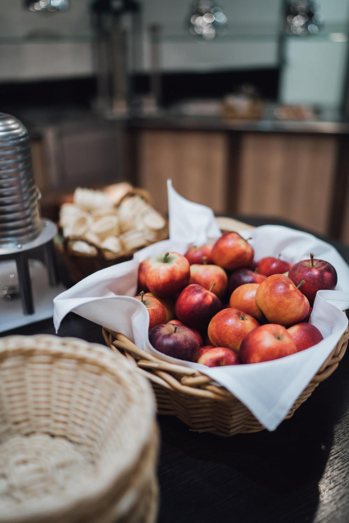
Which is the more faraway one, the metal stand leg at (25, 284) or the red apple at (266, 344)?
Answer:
the metal stand leg
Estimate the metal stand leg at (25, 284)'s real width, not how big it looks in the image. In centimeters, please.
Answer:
2.0 cm
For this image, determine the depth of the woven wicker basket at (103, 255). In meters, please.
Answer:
1.212 m
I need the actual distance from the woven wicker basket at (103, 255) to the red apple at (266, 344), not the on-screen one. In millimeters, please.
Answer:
419 mm
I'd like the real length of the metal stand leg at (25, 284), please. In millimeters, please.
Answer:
106 mm
